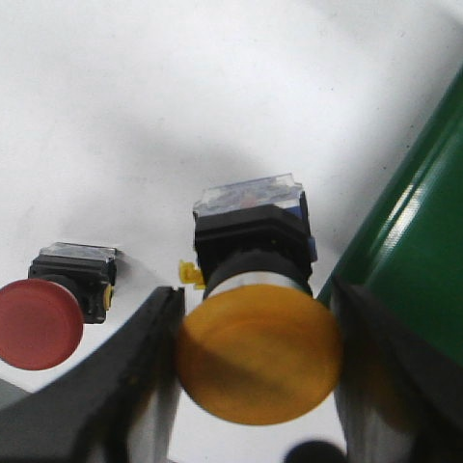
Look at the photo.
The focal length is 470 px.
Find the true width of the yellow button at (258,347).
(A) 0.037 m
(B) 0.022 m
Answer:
(A) 0.037 m
